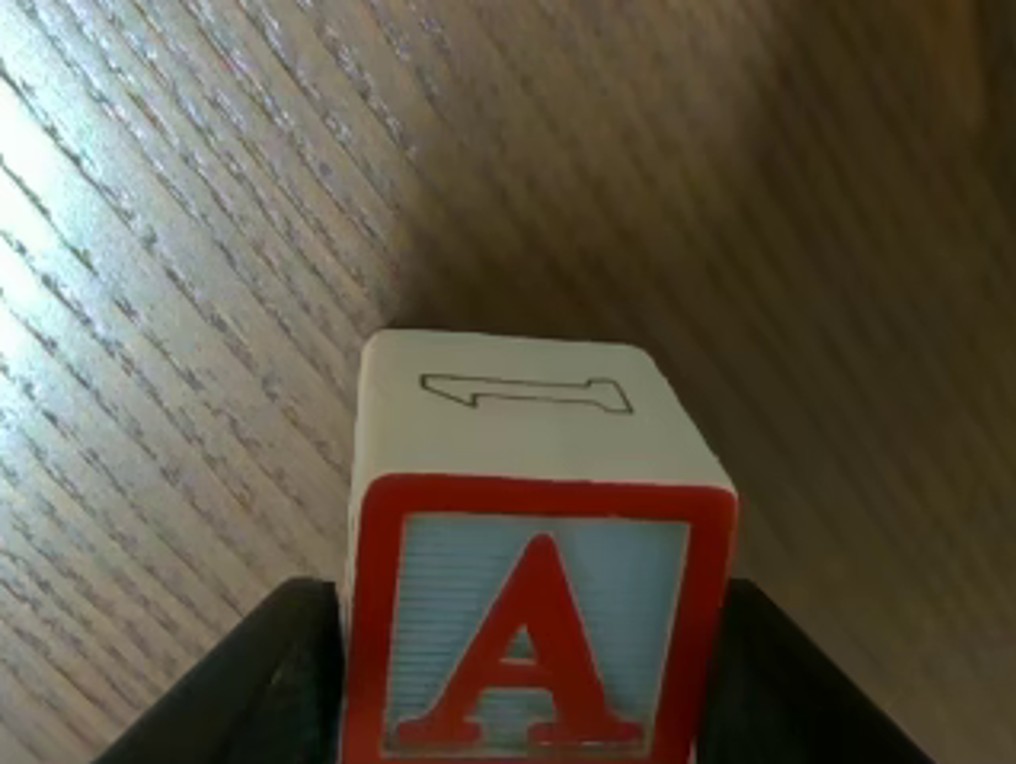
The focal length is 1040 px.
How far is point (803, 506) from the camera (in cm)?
11.9
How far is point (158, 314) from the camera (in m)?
0.10
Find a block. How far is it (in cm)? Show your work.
Pixel: (541, 529)
Endpoints: (350, 557), (724, 577)
Span in pixels = sqrt((724 - 350)^2 + (577 - 557)^2) = 375 px
Actual span ≈ 3.0 cm
Distance = focal length * actual span / span in pixels = 1040 * 3.0 / 375 = 8.3 cm
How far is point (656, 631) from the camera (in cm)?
8.5
